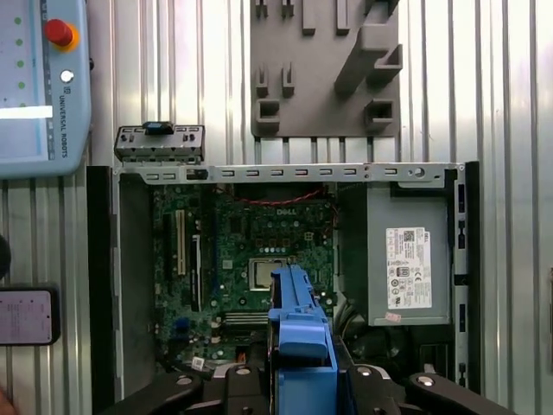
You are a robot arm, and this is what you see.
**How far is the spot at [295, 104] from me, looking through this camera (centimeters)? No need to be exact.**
47 cm.

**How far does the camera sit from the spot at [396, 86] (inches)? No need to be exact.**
19 in.

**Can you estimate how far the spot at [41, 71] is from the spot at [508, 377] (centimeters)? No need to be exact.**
77 cm.

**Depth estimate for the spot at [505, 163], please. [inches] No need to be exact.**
19 in.

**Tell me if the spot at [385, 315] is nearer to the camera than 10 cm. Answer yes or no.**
No.

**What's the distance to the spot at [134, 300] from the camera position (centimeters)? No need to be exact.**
37 cm.

